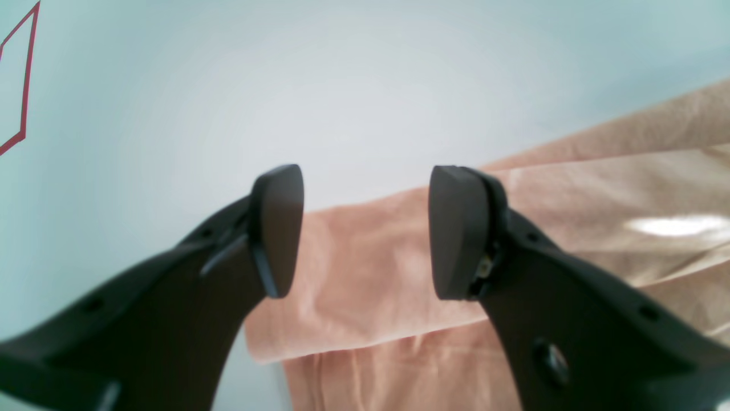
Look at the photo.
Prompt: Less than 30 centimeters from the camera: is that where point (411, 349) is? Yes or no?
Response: Yes.

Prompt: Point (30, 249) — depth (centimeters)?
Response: 25.1 centimeters.

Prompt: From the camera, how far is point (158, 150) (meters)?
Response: 0.230 meters.

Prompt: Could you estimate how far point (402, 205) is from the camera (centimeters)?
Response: 16.9 centimeters.

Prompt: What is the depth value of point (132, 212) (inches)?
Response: 9.1 inches.

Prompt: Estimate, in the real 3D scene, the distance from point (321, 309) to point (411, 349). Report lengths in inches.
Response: 2.0 inches.

